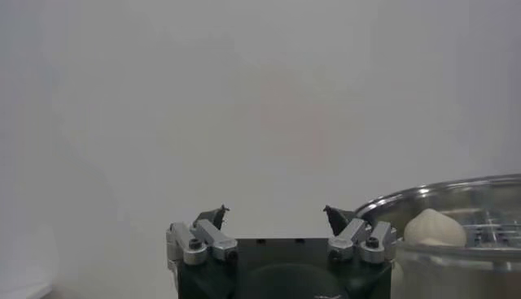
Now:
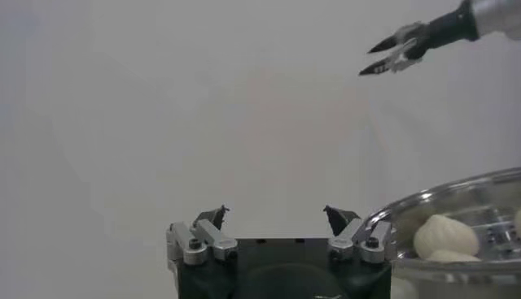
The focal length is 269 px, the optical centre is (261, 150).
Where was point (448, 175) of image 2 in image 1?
[448, 177]
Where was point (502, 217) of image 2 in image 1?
[491, 220]
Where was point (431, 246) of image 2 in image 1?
[422, 235]
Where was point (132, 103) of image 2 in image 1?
[149, 66]
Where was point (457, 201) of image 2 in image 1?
[452, 200]
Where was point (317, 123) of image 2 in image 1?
[327, 110]
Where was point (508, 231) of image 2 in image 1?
[495, 232]
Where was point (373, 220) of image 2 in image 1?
[369, 207]
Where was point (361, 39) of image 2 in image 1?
[384, 30]
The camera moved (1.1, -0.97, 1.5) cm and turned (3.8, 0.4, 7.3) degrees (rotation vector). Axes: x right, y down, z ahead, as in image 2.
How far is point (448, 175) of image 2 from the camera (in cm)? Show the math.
In image 1: (448, 177)
Lens distortion: small
With the camera's turn undone = (448, 177) rotated by (-3.8, -0.4, -7.3) degrees = (449, 171)
Parallax in y = 171 - 175 = -4 px, too small to triangulate
Depth ~ 66.2 cm
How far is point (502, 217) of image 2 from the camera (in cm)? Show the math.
In image 1: (491, 220)
Lens distortion: small
With the camera's turn undone = (491, 220) rotated by (-3.8, -0.4, -7.3) degrees = (500, 209)
Parallax in y = 209 - 217 = -8 px, too small to triangulate
Depth ~ 37.6 cm
